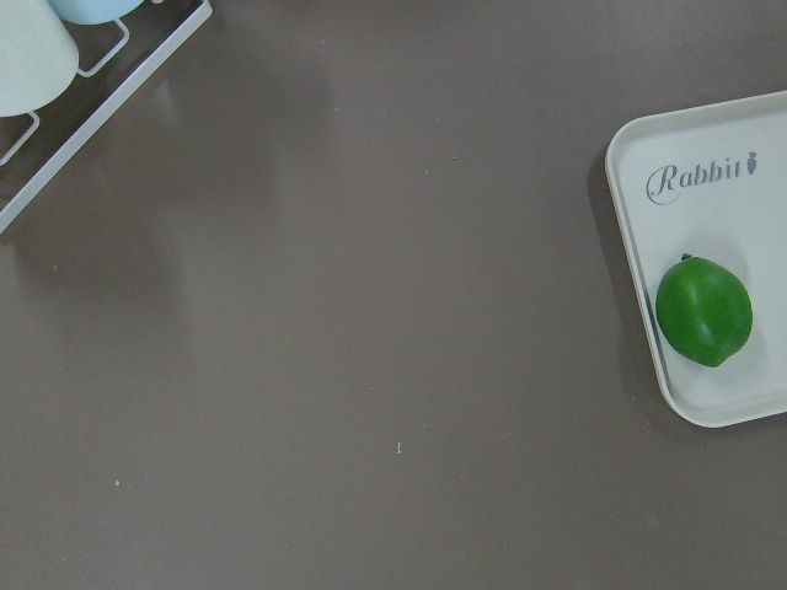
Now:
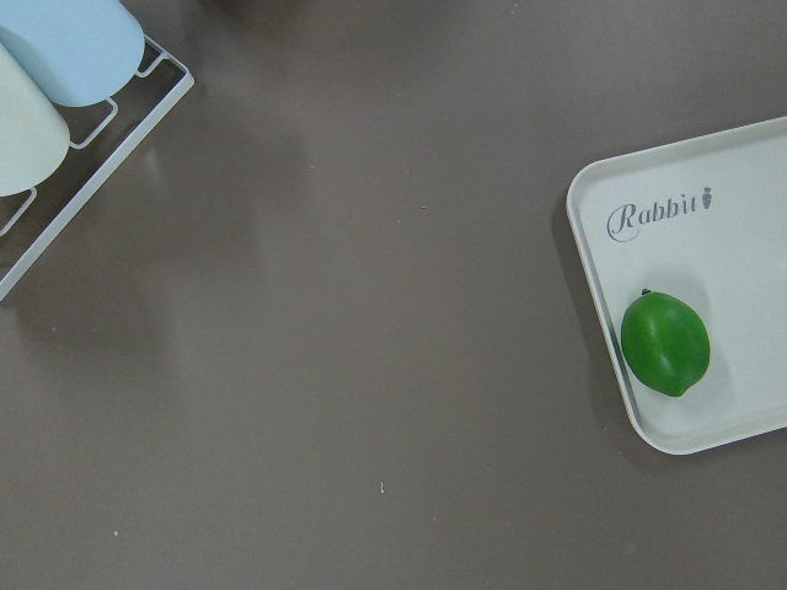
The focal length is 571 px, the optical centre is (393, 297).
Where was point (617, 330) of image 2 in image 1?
[653, 295]
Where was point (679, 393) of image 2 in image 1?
[716, 364]
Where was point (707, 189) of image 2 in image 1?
[752, 154]
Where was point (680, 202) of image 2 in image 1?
[724, 166]
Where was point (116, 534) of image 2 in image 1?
[117, 483]
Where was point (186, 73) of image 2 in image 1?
[203, 2]
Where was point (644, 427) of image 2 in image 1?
[675, 397]
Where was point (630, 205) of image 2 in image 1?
[671, 167]
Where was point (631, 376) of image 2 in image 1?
[664, 345]
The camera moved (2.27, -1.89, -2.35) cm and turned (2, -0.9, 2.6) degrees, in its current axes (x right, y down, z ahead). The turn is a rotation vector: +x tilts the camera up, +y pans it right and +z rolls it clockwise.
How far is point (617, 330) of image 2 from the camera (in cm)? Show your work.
In image 1: (653, 295)
Lens distortion: small
With the camera's turn undone = (653, 295) rotated by (-2, 0.9, -2.6) degrees = (664, 303)
Shift in x = 664 - 617 = 47 px
Pixels from centre = 664 - 393 = 271 px
Depth = (focal length * move right - pixels from centre * move ahead) / shift = (571 * 2.27 - 271 * (-2.35)) / 47 = (1296.17 - (-636.85)) / 47 = 1933.02 / 47 = 41.1 cm
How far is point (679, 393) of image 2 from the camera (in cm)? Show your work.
In image 1: (716, 364)
Lens distortion: small
With the camera's turn undone = (716, 364) rotated by (-2, 0.9, -2.6) degrees = (733, 370)
Shift in x = 733 - 679 = 54 px
Pixels from centre = 733 - 393 = 340 px
Depth = (focal length * move right - pixels from centre * move ahead) / shift = (571 * 2.27 - 340 * (-2.35)) / 54 = (1296.17 - (-799)) / 54 = 2095.17 / 54 = 38.8 cm
